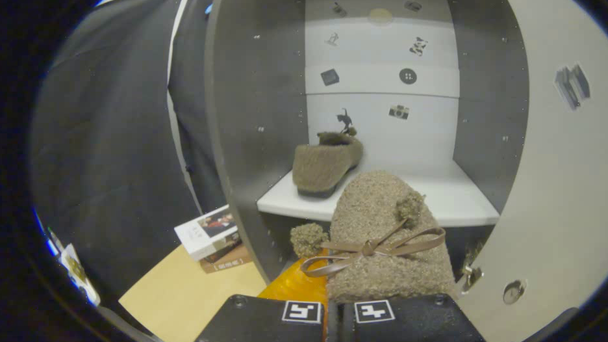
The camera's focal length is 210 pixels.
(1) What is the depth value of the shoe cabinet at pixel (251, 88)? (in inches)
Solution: roughly 10.9 inches
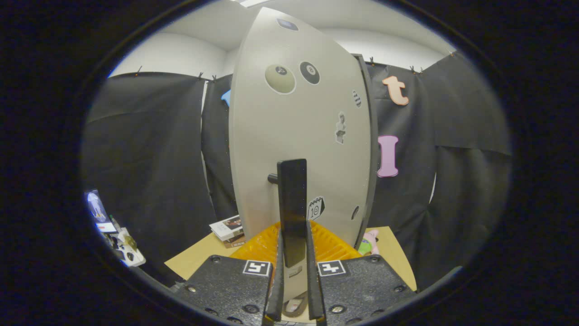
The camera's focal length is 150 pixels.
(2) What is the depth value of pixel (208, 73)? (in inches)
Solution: roughly 37.8 inches
